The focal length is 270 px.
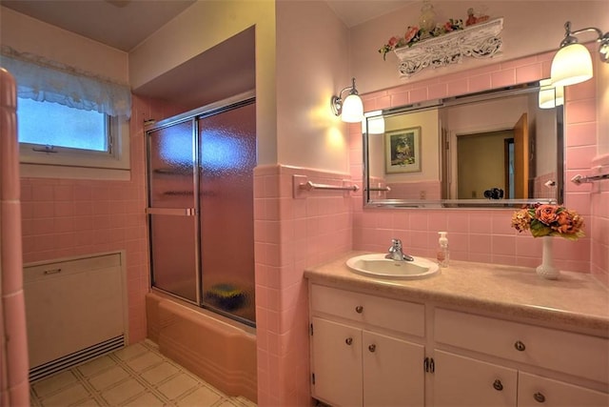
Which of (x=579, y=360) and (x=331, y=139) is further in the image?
(x=331, y=139)

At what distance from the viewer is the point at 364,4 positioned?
164 cm

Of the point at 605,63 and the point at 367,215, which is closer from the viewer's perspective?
the point at 605,63

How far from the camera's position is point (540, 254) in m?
1.34

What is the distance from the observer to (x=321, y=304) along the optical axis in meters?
1.39

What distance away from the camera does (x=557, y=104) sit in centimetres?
130

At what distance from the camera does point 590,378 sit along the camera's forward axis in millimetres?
870

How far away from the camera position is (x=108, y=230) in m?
1.99

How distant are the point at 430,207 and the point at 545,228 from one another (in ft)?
1.78

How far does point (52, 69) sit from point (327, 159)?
6.03 ft

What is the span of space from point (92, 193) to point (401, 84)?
2.22m

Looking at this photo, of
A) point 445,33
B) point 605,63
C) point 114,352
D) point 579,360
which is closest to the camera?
point 579,360

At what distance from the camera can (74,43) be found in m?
1.83

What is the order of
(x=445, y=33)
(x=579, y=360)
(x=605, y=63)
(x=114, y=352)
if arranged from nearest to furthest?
(x=579, y=360)
(x=605, y=63)
(x=445, y=33)
(x=114, y=352)

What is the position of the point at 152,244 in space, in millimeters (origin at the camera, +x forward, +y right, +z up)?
(2229, -1257, -339)

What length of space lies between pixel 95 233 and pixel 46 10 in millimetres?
1398

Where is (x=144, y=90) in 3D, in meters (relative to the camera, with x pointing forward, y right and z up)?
(2.07, -1.23, 0.87)

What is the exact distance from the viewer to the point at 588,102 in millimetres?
1235

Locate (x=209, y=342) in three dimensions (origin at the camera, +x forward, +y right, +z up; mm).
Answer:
(1641, -577, -847)

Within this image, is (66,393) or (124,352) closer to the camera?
(66,393)

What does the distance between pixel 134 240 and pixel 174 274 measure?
17.2 inches

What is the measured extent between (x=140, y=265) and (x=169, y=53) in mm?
1599

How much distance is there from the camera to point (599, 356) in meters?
0.86
